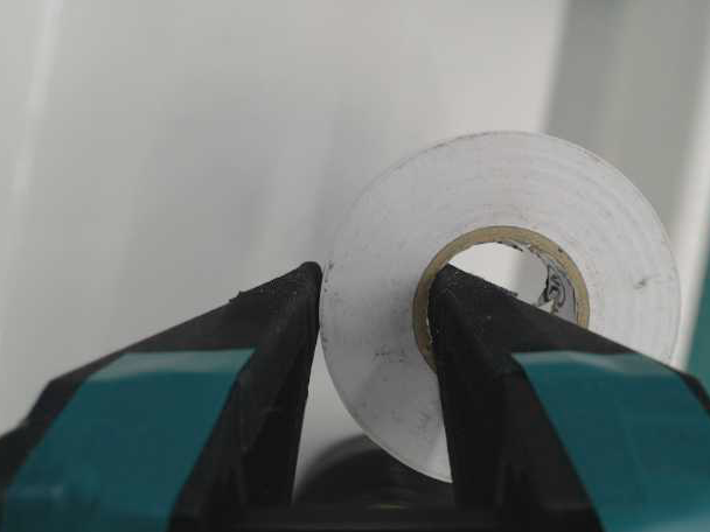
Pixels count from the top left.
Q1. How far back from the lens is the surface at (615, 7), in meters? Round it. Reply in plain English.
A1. In camera coordinates, the surface at (615, 7) has a depth of 0.23 m.

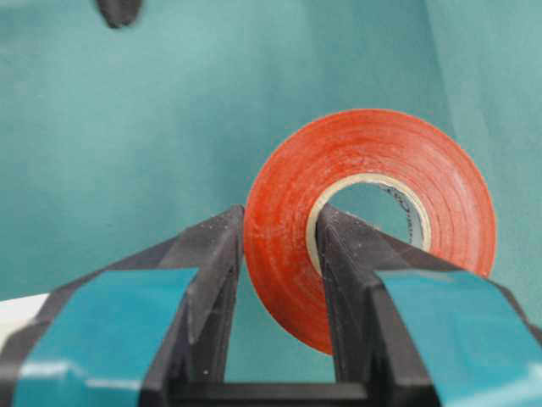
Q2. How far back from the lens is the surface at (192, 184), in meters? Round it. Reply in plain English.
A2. In camera coordinates, the surface at (192, 184) has a depth of 0.27 m.

